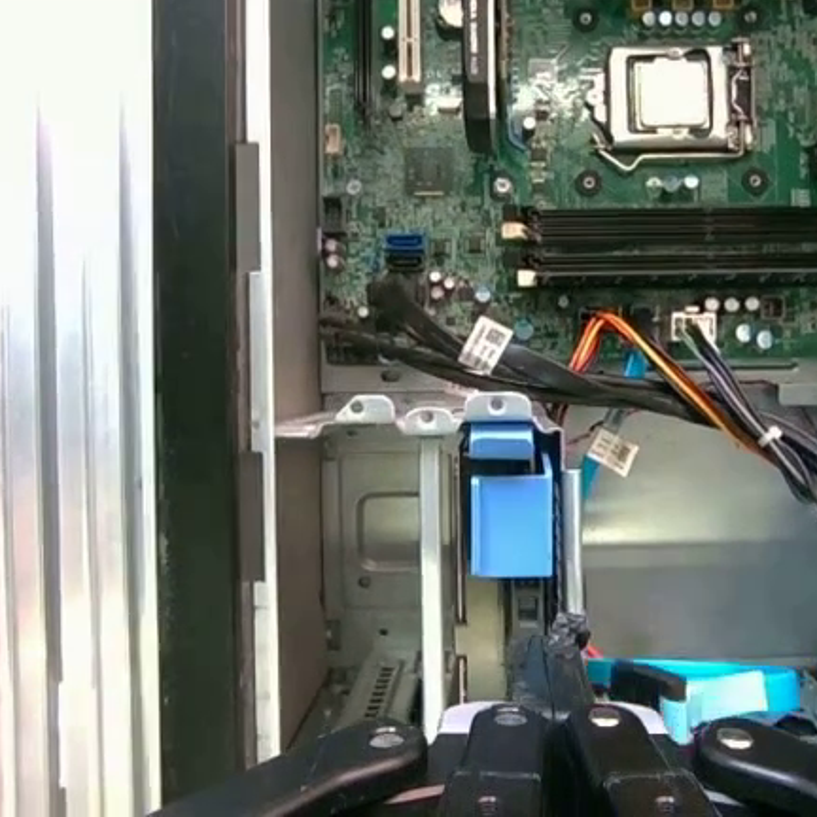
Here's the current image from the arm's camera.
(1) Which direction, left or right, would you tug the motherboard at (592,108) to get it farther from the middle of the image?
A: right B: left
Solution: A
(2) Which way should I slide the crop box to centre the motherboard at (592,108), right or left?
A: left B: right
Solution: B
